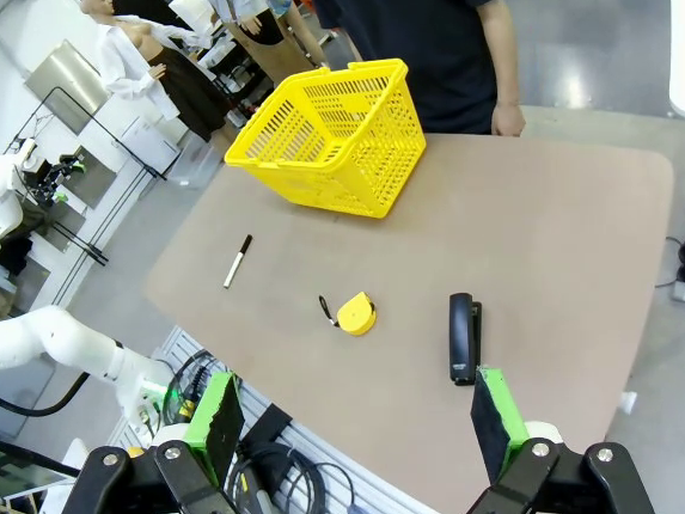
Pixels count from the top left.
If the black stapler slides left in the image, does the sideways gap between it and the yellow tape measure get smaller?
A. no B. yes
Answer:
B. yes
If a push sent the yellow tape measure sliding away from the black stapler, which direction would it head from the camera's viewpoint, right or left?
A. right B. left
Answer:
B. left
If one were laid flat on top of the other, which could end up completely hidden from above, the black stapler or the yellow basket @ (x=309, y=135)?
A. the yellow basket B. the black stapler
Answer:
B. the black stapler
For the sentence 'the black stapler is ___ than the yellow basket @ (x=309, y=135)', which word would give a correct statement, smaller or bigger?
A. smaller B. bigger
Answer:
A. smaller
